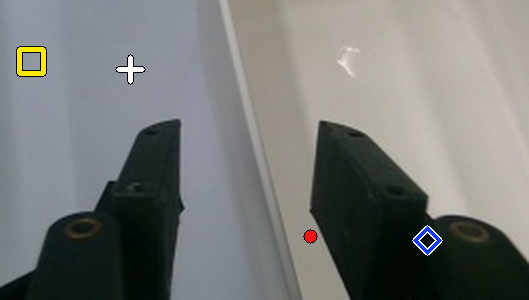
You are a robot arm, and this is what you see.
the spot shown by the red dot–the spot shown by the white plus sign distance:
13 cm
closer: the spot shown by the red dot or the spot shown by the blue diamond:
The spot shown by the blue diamond
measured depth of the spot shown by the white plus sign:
24 cm
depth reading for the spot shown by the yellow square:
23 cm
